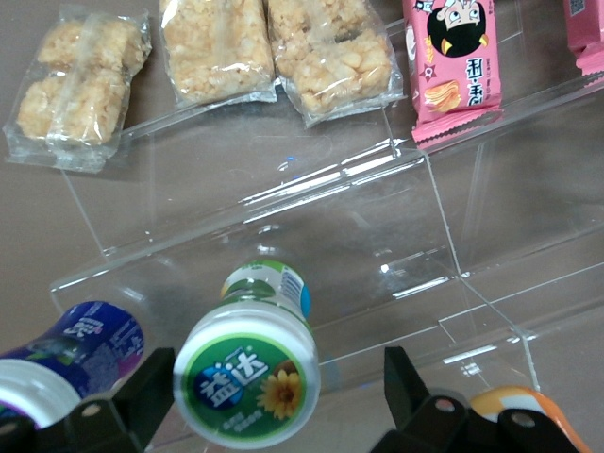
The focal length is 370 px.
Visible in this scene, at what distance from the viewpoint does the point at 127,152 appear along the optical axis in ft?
0.924

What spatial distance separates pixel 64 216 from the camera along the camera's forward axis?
292 millimetres

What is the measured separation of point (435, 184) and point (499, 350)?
0.519ft

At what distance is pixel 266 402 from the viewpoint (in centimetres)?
13.5

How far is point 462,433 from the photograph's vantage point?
88 mm

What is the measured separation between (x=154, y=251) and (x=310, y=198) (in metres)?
0.135

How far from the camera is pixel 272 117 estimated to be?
0.278 metres

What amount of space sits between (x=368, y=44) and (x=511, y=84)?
0.424 ft

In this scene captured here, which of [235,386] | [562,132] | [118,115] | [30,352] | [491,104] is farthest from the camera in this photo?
[562,132]

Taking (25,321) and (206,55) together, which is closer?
(206,55)

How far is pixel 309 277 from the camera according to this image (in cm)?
30.1

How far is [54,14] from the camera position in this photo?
0.267m

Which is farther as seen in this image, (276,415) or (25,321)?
(25,321)

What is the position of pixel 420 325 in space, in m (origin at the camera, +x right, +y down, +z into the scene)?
(0.097, 0.084, 0.309)

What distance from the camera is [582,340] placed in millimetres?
314

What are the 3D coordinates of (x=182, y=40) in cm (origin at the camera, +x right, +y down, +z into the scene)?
(-8.4, -12.7, 24.5)

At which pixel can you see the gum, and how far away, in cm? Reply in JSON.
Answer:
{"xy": [247, 378], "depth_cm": 13.3}

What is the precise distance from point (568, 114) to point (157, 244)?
341mm
